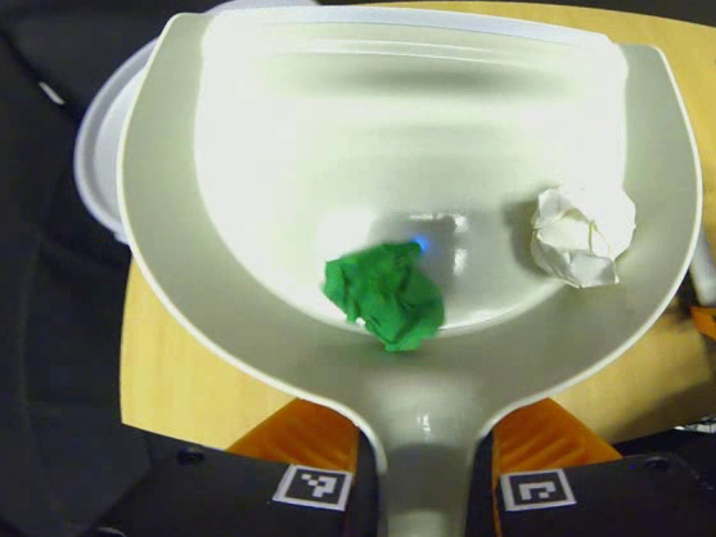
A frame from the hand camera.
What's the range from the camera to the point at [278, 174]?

Around 0.16 m.

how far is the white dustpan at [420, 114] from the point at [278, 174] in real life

About 0.06 m apart.

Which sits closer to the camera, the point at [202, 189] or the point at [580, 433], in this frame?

The point at [580, 433] is nearer.

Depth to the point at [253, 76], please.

Roughly 0.15 m from the viewpoint.

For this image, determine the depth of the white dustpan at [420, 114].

Maybe 0.15 m.

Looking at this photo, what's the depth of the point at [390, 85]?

Somewhere near 0.15 m.

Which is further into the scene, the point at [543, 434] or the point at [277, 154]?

The point at [277, 154].

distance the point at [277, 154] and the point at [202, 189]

approx 0.03 m

